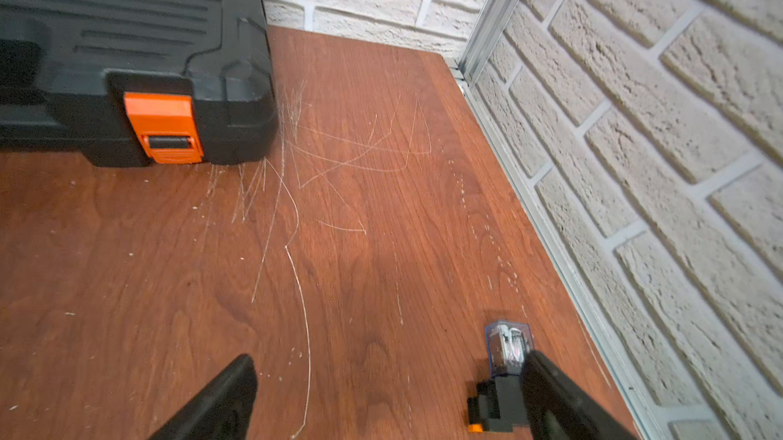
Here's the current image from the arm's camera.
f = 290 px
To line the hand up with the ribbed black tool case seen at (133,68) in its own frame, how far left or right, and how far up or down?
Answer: 15 centimetres to the left and 8 centimetres up
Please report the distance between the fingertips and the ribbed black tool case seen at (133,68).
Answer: 21 centimetres
